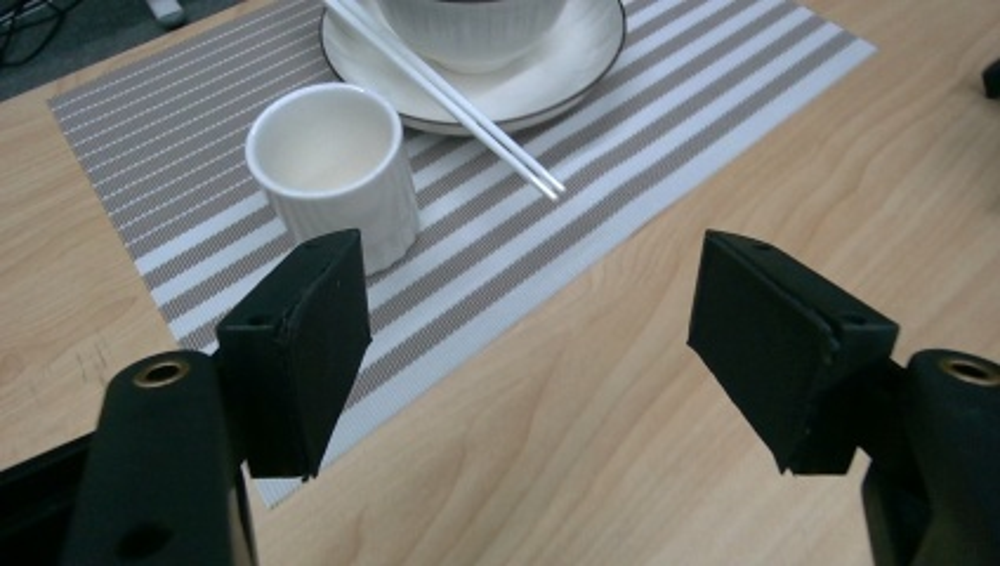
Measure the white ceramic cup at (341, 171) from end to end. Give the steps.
True size ≈ 8.5 cm
Opposite edges: (294, 93), (395, 260)
Size in pixels = √((395 - 294)² + (260 - 93)²) = 195 px
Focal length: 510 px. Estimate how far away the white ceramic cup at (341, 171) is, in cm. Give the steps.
Depth = focal length · true size / size in pixels = 510 · 8.5 / 195 = 22.2 cm
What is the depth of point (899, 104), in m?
0.32
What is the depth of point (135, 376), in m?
0.07
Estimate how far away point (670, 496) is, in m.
0.21
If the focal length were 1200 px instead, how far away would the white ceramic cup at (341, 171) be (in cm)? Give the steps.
Depth = focal length · true size / size in pixels = 1200 · 8.5 / 195 = 52.3 cm
